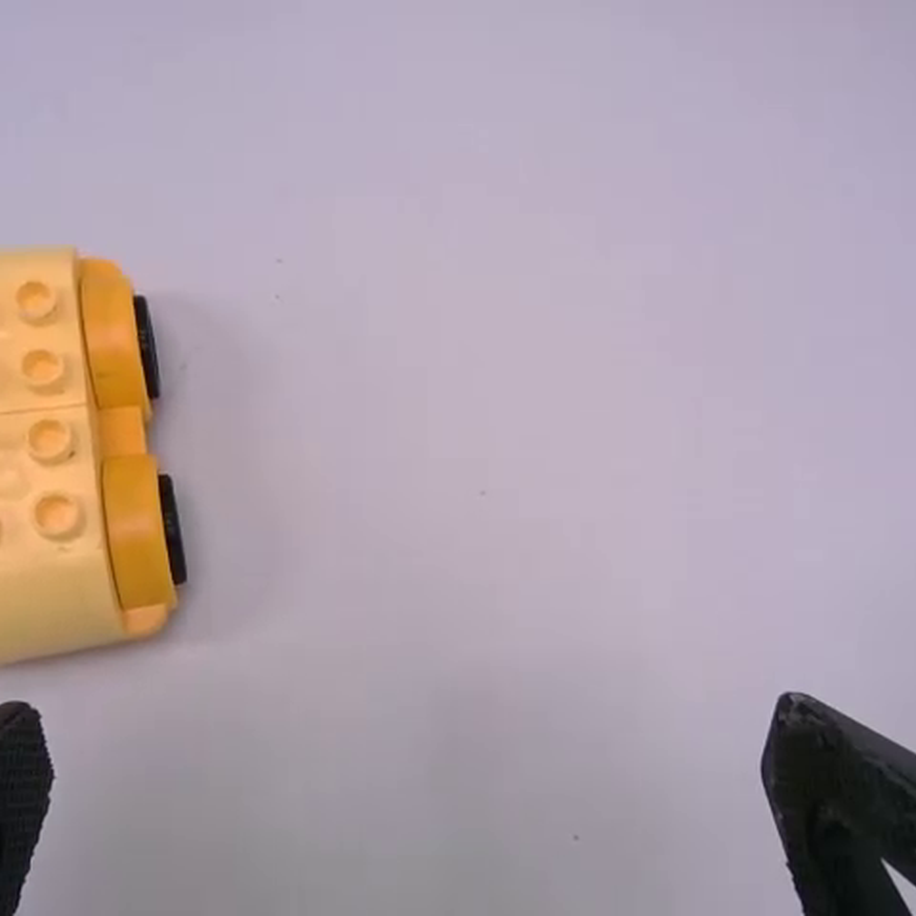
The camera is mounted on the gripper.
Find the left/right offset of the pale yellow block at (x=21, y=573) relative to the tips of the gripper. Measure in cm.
7.5 centimeters left
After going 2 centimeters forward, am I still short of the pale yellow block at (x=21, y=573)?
yep
